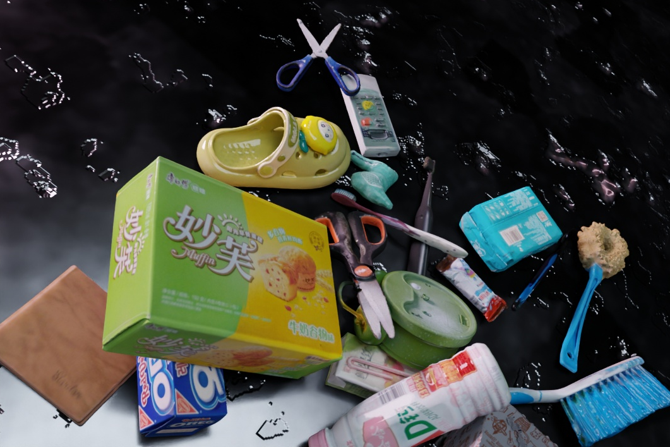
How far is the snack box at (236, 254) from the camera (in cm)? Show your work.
Edges: (108, 275), (333, 275)
Real size across the line of sight ≈ 21.1 cm
Size in the image = 333 − 108 = 225 px
Focal length ≈ 580 px
Depth = focal length × real size ÷ size in the image = 580 × 21.1 ÷ 225 = 54.4 cm
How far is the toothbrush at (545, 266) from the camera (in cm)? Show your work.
Edges: (569, 232), (512, 309)
Real size across the line of sight ≈ 13.6 cm
Size in the image = √((569 − 512)² + (309 − 232)²) = 96 px
Depth = focal length × real size ÷ size in the image = 580 × 13.6 ÷ 96 = 82.2 cm
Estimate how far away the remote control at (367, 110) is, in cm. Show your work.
Edges: (357, 74), (385, 157)
Real size across the line of sight ≈ 12.3 cm
Size in the image = √((385 − 357)² + (157 − 74)²) = 88 px
Depth = focal length × real size ÷ size in the image = 580 × 12.3 ÷ 88 = 81.1 cm
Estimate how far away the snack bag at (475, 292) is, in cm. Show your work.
Edges: (443, 258), (499, 314)
Real size across the line of sight ≈ 10.2 cm
Size in the image = √((499 − 443)² + (314 − 258)²) = 79 px
Depth = focal length × real size ÷ size in the image = 580 × 10.2 ÷ 79 = 74.9 cm
